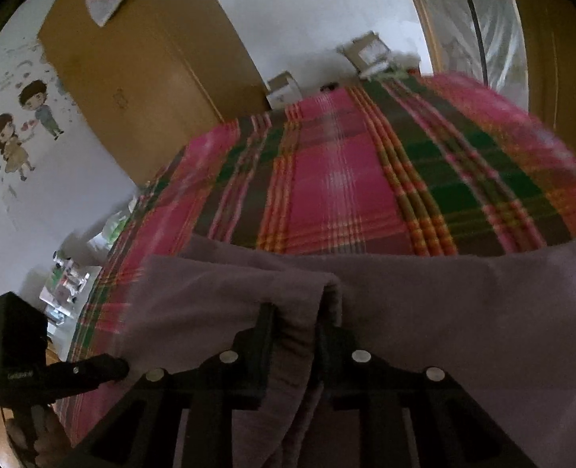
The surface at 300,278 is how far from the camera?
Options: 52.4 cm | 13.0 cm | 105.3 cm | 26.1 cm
13.0 cm
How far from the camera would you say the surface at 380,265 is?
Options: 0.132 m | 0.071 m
0.132 m
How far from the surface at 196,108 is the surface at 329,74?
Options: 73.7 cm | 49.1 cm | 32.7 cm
73.7 cm
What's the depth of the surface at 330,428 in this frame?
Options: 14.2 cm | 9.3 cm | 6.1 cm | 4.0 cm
9.3 cm
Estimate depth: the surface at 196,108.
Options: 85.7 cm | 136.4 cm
85.7 cm
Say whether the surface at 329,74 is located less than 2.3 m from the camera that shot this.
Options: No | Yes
Yes
